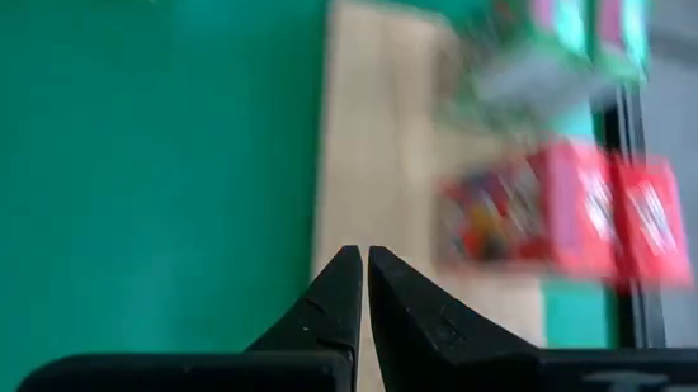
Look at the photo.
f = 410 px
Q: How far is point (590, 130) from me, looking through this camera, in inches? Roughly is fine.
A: 18 inches
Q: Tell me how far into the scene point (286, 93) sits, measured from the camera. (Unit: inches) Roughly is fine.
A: 14 inches
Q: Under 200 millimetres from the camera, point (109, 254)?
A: No
